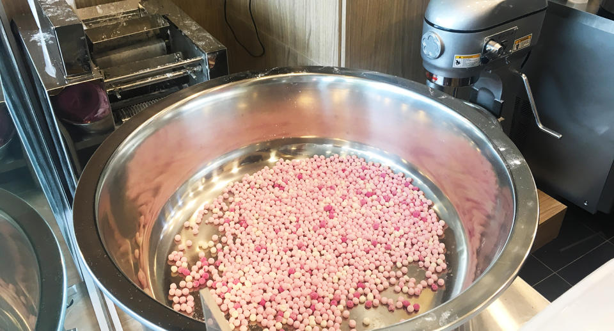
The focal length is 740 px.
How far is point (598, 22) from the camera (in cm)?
161.0
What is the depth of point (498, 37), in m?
1.348
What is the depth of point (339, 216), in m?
1.316
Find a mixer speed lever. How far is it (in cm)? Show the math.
Position in the image: (535, 107)
Endpoints: (512, 68), (556, 138)
Apparent size = sqrt((556 - 512)**2 + (138 - 68)**2) = 83 px
Actual size ~ 15.8 cm
Depth = focal length * actual size / apparent size = 740 * 15.8 / 83 = 140.9 cm
